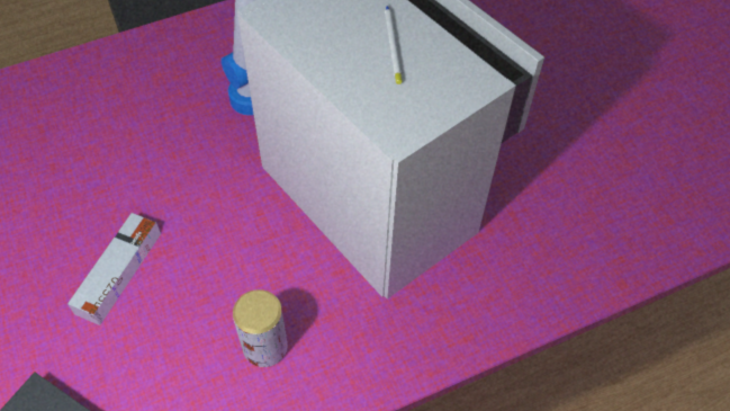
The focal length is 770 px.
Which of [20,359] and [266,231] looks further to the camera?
[266,231]

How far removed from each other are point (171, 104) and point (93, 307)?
437mm

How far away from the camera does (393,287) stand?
1.157 meters

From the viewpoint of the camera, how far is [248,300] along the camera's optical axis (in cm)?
103.4

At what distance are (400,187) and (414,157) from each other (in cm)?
4.9

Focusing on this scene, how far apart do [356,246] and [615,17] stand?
76.4 cm

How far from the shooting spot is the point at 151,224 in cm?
120.0

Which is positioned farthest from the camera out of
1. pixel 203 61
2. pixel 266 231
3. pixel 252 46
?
pixel 203 61

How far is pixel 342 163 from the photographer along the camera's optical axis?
1.019m

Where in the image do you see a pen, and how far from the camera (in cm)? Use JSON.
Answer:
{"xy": [393, 46], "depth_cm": 98.7}

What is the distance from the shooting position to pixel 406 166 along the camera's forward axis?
91.2 centimetres

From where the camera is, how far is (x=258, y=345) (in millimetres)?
1040

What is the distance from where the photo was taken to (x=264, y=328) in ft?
3.317

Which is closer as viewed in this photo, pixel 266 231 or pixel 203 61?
pixel 266 231

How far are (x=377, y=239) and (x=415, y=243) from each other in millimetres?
65

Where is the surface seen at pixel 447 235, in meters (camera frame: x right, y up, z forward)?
(0.123, -0.046, 1.159)

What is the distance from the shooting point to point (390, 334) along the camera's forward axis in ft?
3.743

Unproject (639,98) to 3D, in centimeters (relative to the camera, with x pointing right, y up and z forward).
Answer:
(49.5, 19.3, 141.0)

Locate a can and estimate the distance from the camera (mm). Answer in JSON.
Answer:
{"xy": [260, 328], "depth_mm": 1011}
